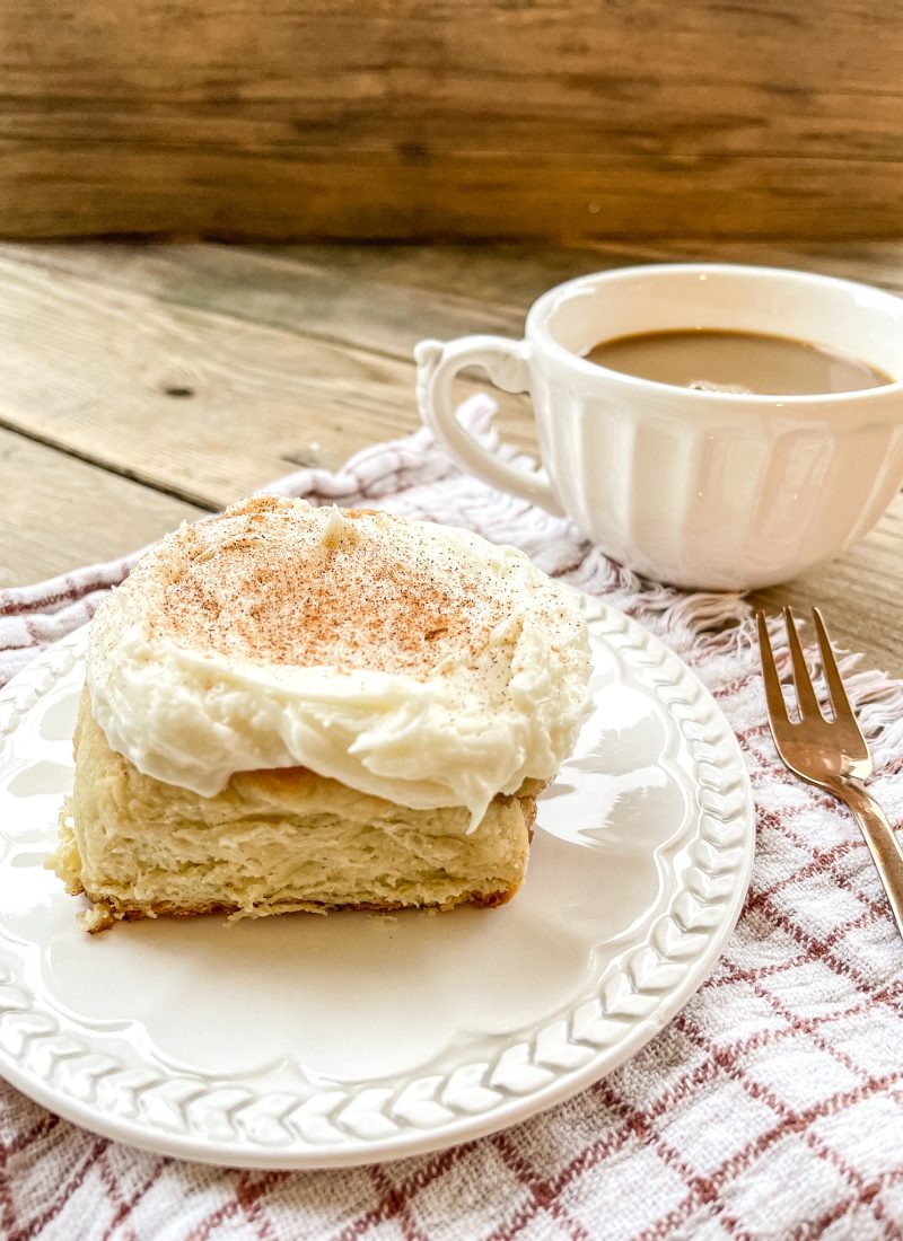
Along the viewing direction, how far away is the coffee in mug at pixel [735, 362] in metres? Number only. -> 0.452
Next: the frosted pastry roll at pixel [318, 719] or the fork tine at pixel [831, 670], which is closer to the camera? -> frosted pastry roll
Would you say the mug handle at pixel [452, 430] lies more than 1.1 meters from where the camera is? True or false? -> false
Could you estimate how far point [440, 709] is from the camera in metres? Number only. -> 0.329
